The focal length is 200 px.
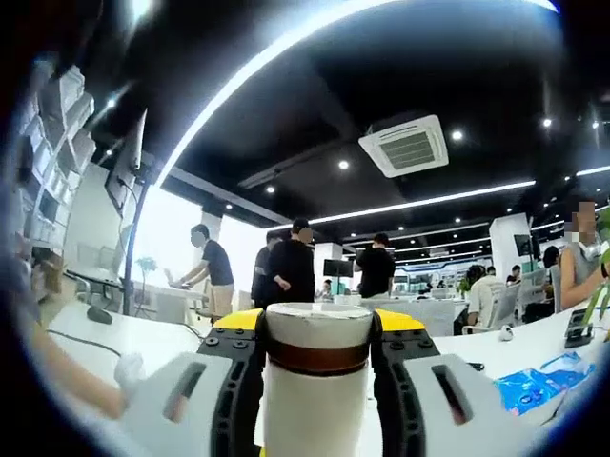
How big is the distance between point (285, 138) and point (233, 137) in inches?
30.39

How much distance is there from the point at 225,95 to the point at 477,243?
7.579 m

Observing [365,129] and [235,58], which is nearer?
[235,58]

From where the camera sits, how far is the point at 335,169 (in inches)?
126.81

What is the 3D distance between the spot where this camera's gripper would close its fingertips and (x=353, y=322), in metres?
0.044

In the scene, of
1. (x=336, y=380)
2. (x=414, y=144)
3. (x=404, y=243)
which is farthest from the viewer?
(x=404, y=243)

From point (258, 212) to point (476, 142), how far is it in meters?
4.567

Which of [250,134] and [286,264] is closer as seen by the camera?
[286,264]

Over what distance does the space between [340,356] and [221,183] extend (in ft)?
14.067

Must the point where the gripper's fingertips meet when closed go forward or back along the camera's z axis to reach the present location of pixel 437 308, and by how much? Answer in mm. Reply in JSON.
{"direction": "forward", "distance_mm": 720}

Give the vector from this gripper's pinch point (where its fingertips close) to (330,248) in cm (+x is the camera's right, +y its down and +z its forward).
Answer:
(41.0, 78.6, 580.3)

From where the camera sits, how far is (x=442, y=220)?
4541 millimetres

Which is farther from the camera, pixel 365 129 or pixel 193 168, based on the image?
pixel 193 168

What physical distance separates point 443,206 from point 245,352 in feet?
15.976

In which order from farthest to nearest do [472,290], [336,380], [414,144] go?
[414,144] > [472,290] > [336,380]

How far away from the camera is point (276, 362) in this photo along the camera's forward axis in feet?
0.270

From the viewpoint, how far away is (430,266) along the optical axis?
17.679ft

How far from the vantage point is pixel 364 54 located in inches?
53.79

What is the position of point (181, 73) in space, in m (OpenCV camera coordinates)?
(-1.532, -1.675, 1.428)

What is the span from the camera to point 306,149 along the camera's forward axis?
279.4cm

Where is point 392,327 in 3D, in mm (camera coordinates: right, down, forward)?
(36, 51, 82)

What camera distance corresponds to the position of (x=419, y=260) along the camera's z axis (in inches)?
219.19

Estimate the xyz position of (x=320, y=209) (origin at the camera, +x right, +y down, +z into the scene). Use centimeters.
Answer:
(10.9, -25.0, 468.5)

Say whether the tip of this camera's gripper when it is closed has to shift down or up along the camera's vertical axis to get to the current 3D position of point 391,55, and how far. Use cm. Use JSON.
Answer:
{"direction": "up", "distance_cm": 160.8}

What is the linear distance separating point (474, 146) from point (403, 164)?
4.019 feet

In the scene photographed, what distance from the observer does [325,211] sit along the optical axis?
15.581 feet

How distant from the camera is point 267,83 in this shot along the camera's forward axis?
175.8 cm
